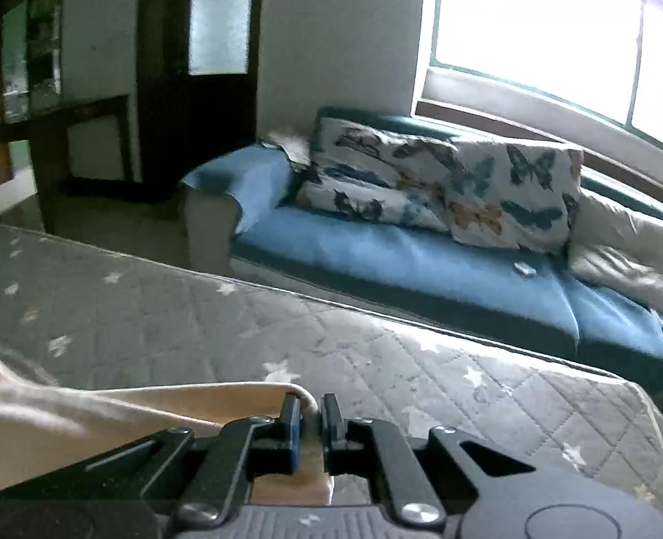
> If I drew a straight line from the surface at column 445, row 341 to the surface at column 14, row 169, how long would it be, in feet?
14.9 feet
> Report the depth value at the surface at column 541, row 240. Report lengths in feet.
4.4 feet
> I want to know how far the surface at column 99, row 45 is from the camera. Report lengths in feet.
6.0 feet
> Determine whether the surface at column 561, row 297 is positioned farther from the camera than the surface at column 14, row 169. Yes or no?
no
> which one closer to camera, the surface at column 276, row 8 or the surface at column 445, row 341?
the surface at column 445, row 341
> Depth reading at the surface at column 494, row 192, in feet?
4.5 feet
